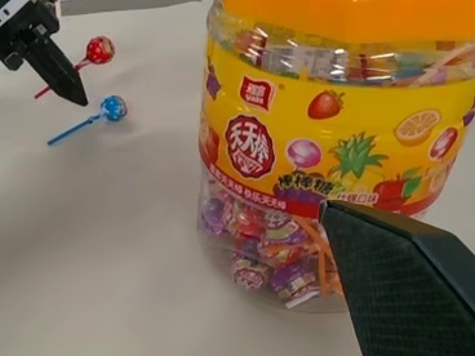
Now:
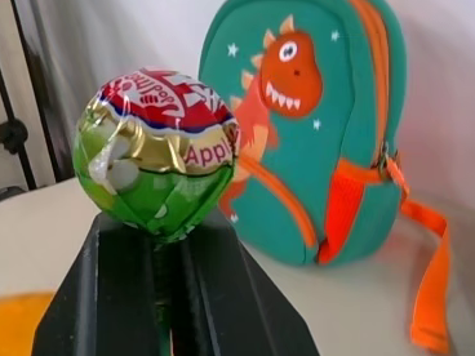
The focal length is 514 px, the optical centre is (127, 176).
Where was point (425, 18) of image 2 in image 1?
out of view
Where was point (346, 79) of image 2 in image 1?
out of view
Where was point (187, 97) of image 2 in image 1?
moved
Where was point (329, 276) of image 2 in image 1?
out of view
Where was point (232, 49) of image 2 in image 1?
out of view
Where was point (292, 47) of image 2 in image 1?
out of view
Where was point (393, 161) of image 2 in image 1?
out of view
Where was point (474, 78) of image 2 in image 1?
out of view
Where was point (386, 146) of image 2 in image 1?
out of view
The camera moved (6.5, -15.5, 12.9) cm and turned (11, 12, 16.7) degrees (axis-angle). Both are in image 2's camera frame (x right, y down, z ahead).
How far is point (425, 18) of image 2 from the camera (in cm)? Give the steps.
Same point in image 1: out of view, so can't triangulate
Depth by eye ≈ 50.8 cm
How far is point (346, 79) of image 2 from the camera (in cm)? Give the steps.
Same point in image 1: out of view, so can't triangulate
Depth by eye ≈ 43.6 cm
